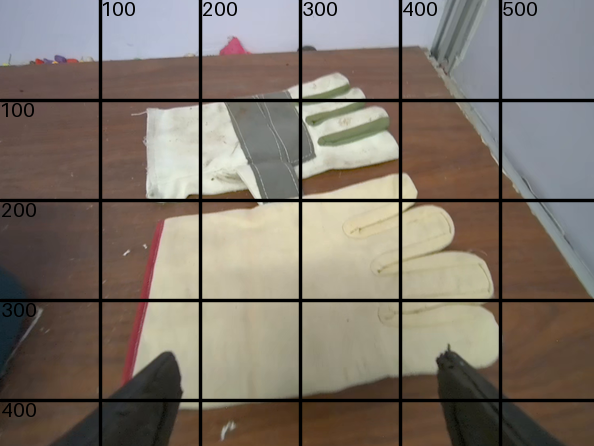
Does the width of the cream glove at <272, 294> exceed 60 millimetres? Yes.
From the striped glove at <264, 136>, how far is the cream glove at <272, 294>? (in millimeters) Approx. 163 millimetres.
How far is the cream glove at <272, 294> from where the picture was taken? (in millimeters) Approx. 189 millimetres.
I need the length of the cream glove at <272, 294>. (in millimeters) Approx. 249 millimetres.
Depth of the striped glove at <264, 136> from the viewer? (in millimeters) Approx. 286 millimetres.
